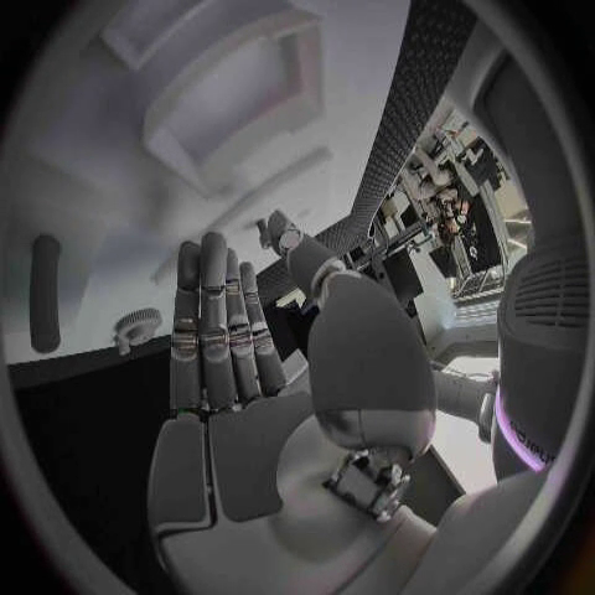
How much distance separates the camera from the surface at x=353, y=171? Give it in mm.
150 mm
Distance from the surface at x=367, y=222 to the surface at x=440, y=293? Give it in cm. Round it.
382 cm
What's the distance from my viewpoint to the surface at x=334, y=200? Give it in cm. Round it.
19 cm
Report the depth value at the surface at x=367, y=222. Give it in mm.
378 mm
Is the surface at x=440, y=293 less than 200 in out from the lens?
yep
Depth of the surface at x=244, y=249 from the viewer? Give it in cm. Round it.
18 cm
